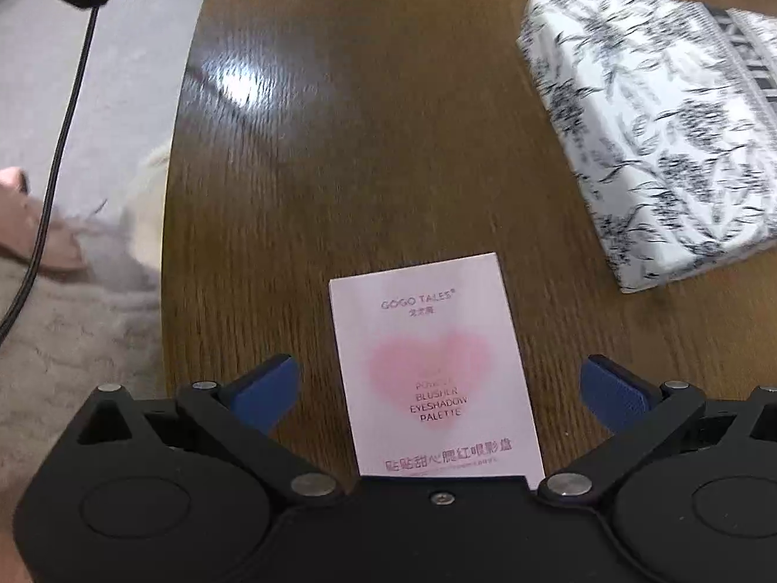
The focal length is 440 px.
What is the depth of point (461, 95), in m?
0.218
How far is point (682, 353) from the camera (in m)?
0.181
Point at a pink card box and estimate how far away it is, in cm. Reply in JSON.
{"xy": [424, 338], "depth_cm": 17.2}
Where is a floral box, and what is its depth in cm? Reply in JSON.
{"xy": [711, 132], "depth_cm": 18.2}
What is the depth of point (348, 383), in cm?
16.4
